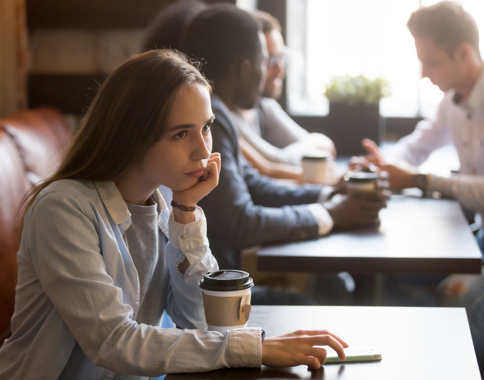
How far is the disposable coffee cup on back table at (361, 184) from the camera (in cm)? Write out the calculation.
Edge pixels: (343, 178), (378, 178)
Real size ~ 10.1 cm
Apparent size = 378 - 343 = 35 px
Focal length ~ 1160 px
Distance = focal length * real size / apparent size = 1160 * 10.1 / 35 = 334.7 cm
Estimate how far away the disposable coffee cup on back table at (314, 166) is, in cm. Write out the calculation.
Edge pixels: (316, 150), (316, 183)
Real size ~ 11.3 cm
Apparent size = 183 - 150 = 33 px
Distance = focal length * real size / apparent size = 1160 * 11.3 / 33 = 397.2 cm
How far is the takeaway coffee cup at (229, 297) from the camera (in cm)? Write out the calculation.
Edge pixels: (222, 269), (222, 332)
Real size ~ 13.6 cm
Apparent size = 332 - 269 = 63 px
Distance = focal length * real size / apparent size = 1160 * 13.6 / 63 = 250.4 cm
